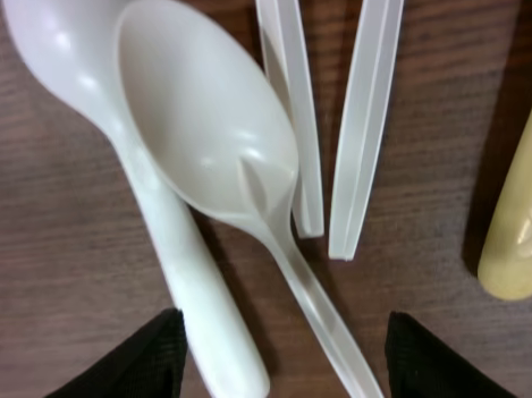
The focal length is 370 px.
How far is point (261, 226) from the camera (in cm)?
10.2
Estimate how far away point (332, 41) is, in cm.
9.5
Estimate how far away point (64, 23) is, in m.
0.09
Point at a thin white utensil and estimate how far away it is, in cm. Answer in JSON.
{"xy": [382, 8], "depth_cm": 9.3}
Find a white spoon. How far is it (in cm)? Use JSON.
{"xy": [62, 19], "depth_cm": 8.6}
